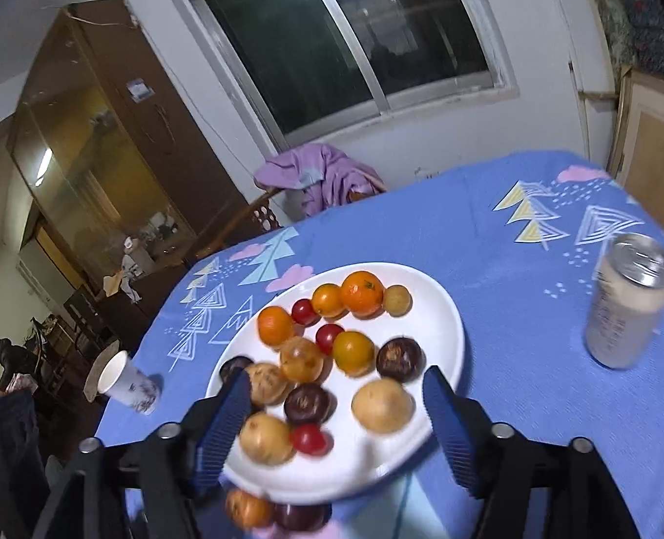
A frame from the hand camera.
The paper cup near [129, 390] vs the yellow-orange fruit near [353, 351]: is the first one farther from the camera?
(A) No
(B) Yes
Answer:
B
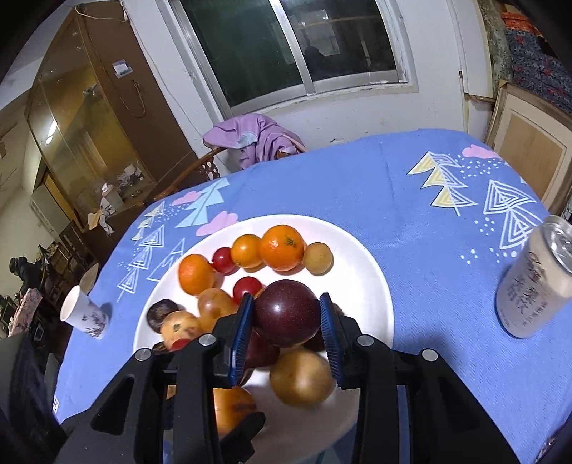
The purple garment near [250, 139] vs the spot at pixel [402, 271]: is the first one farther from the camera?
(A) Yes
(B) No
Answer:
A
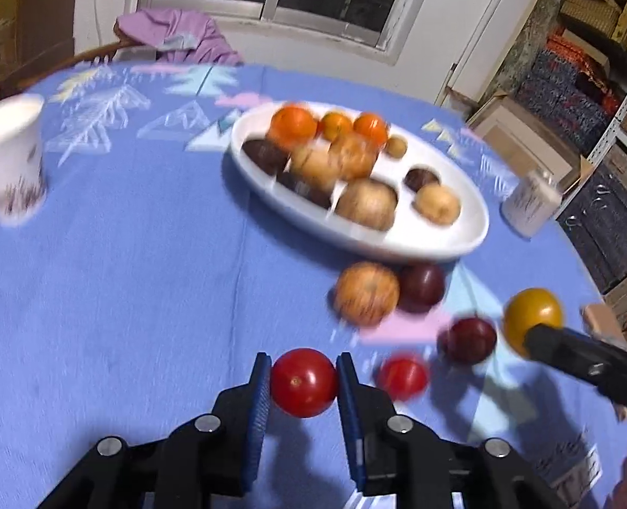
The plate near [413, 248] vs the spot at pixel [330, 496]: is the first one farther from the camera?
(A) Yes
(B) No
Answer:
A
